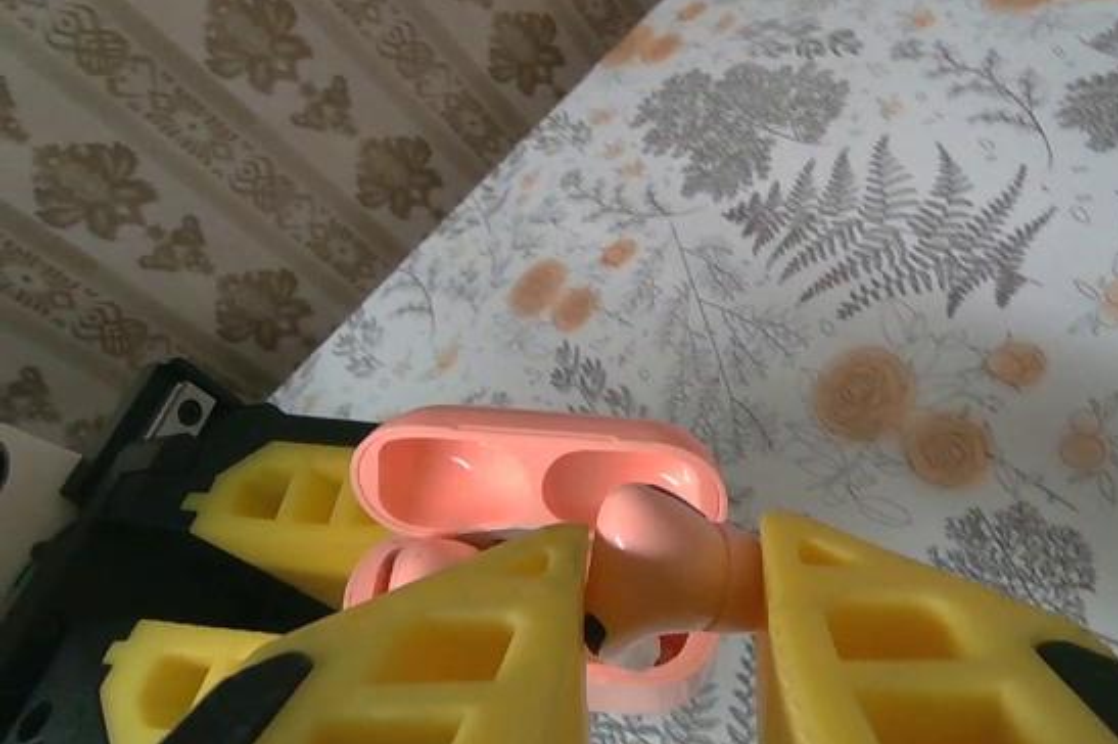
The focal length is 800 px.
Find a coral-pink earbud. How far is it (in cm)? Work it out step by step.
Pixel: (675, 571)
Edges: (668, 495), (676, 632)
Size in pixels = √((676 − 668)² + (632 − 495)²) = 137 px
Physical size ≈ 1.4 cm
Distance = focal length × physical size ÷ size in pixels = 800 × 1.4 ÷ 137 = 8.2 cm
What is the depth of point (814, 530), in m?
0.086
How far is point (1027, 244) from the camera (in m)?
0.311
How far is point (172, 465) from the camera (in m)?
0.152
